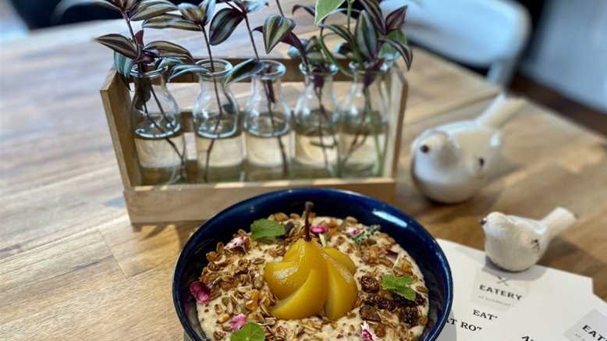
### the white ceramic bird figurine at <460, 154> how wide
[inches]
Approx. 2.5 in

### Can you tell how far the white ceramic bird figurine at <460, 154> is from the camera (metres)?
Approx. 0.664 m

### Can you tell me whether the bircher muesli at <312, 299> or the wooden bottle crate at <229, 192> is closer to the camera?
The bircher muesli

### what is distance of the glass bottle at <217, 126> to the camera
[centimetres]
Approx. 62.0 cm

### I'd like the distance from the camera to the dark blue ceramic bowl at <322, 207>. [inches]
Approx. 24.0 in

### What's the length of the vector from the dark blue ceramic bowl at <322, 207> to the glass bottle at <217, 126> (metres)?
Approx. 0.105 m

